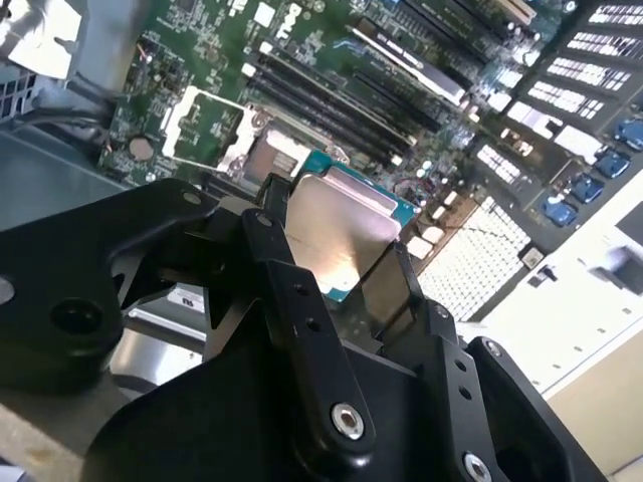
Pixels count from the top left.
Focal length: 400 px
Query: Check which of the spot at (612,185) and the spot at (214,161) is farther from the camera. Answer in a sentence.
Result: That's the spot at (214,161).
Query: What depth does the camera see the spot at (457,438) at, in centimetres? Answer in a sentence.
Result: It's roughly 7.0 centimetres from the lens.
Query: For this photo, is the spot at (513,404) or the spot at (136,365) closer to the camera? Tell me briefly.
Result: Looks like the spot at (513,404).
